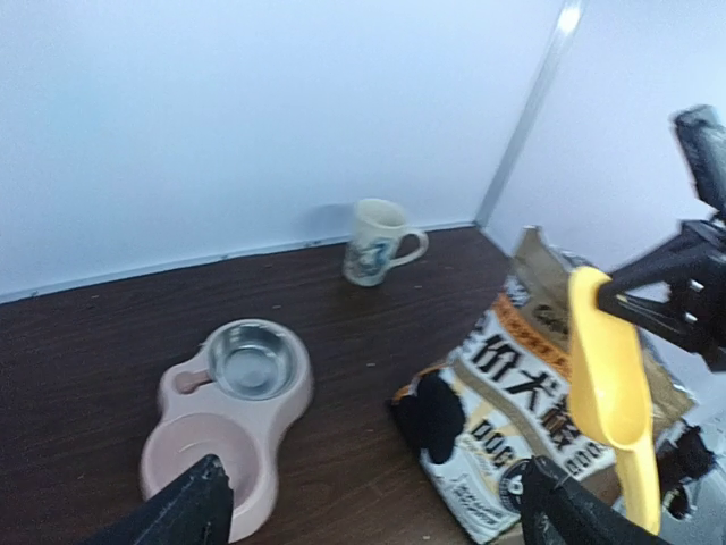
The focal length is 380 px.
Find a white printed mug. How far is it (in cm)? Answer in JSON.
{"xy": [381, 227], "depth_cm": 60.8}
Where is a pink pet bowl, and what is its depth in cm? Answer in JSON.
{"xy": [230, 402], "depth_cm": 40.9}
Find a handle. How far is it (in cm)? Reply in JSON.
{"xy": [636, 466], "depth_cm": 19.6}
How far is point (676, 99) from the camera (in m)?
0.541
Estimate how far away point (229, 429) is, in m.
0.394
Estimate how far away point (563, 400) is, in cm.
30.5
